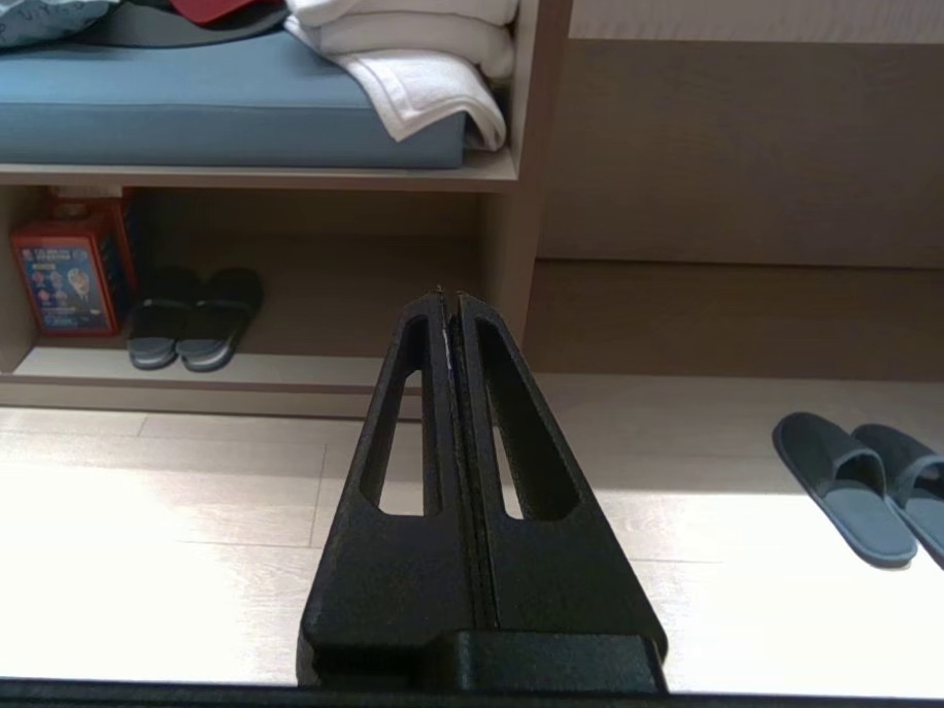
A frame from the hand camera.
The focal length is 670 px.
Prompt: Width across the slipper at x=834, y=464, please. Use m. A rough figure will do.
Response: roughly 0.11 m

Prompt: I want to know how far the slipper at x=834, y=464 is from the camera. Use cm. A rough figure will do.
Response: roughly 97 cm

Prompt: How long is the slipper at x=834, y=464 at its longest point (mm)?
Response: roughly 263 mm

